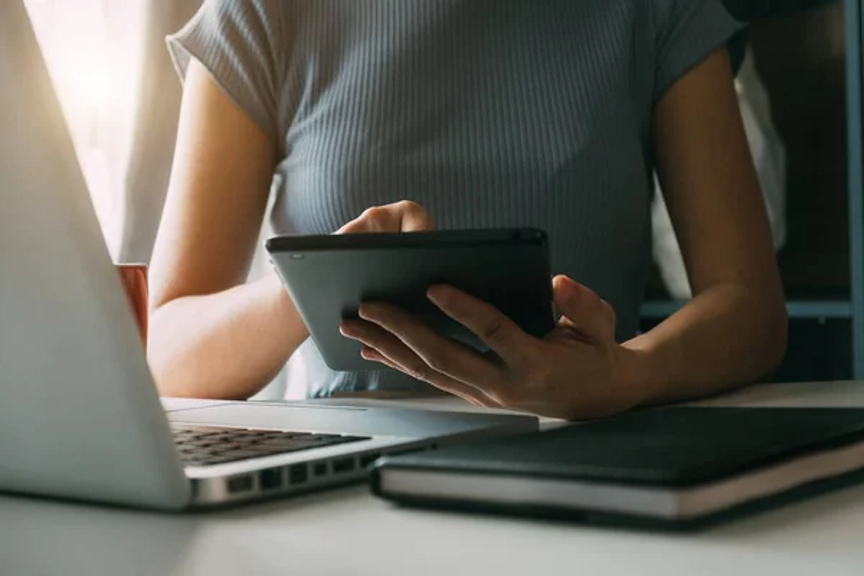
Quick sanity check: the digital tablet @ <408, 281> more than 90 centimetres out from the camera?
yes
Quick sanity check: the point at <522, 170> more than 75 centimetres out from the camera?
yes
Quick sanity check: the point at <761, 464> more than 150 centimetres out from the camera?
no
Quick sanity check: the point at <349, 357> more than 60 centimetres out from the camera?
yes
